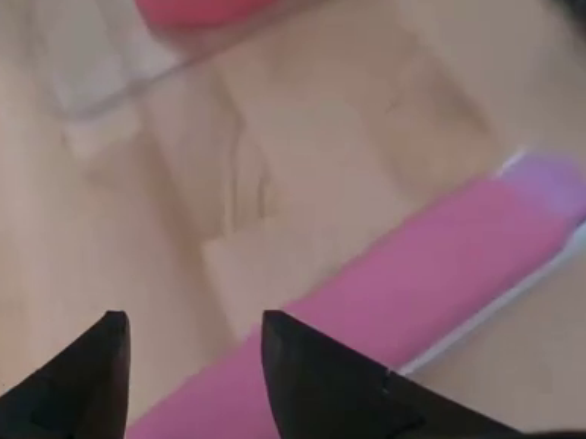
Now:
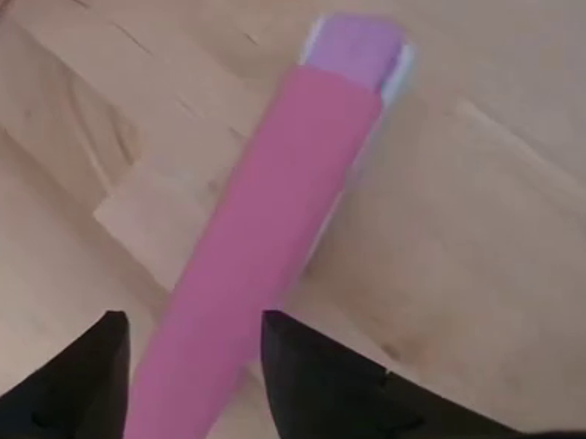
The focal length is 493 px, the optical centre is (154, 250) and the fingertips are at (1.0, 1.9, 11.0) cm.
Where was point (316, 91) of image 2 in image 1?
[501, 201]
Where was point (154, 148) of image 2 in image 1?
[289, 212]
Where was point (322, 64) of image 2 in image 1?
[515, 184]
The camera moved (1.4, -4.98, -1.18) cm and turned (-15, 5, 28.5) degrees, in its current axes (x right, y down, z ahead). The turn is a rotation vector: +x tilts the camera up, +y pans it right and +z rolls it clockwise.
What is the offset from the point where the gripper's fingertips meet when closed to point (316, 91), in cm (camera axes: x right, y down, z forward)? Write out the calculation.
Match in image 1: (501, 201)
Lens distortion: small
Without the rotation = (501, 201) rotated by (15, -5, -28.5) degrees = (374, -88)
Shift in y = -88 - 91 = -179 px
Pixels from centre = -88 - 250 = -338 px
Depth = (focal length * move down - pixels from centre * move ahead) / shift = (493 * (-4.98) - (-338) * (-1.18)) / (-179) = (-2455.14 - 398.84) / (-179) = -2853.98 / (-179) = 15.9 cm
Right of the camera = (x - centre x) * depth / focal length = (316 - 154) * 15.9 / 493 = 5.2 cm
Down from the camera = (y - centre y) * depth / focal length = (91 - 250) * 15.9 / 493 = -5.1 cm
Offset = (right, down, depth) - fingertips = (5.2, -5.1, 15.9) - (1.0, 1.9, 11.0) = (4.2, -7.0, 4.9) cm
Between the fingers? no
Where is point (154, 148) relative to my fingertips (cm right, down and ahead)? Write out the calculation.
Match in image 1: (289, 212)
Lens distortion: small
Without the rotation = (289, 212) rotated by (15, -5, -28.5) degrees = (184, 29)
Shift in y = 29 - 148 = -119 px
Pixels from centre = 29 - 250 = -221 px
Depth = (focal length * move down - pixels from centre * move ahead) / shift = (493 * (-4.98) - (-221) * (-1.18)) / (-119) = (-2455.14 - 260.78) / (-119) = -2715.92 / (-119) = 22.8 cm
Right of the camera = (x - centre x) * depth / focal length = (154 - 154) * 22.8 / 493 = 0.0 cm
Down from the camera = (y - centre y) * depth / focal length = (148 - 250) * 22.8 / 493 = -4.7 cm
Offset = (right, down, depth) - fingertips = (0.0, -4.7, 22.8) - (1.0, 1.9, 11.0) = (-1.0, -6.6, 11.8) cm
Between the fingers? no
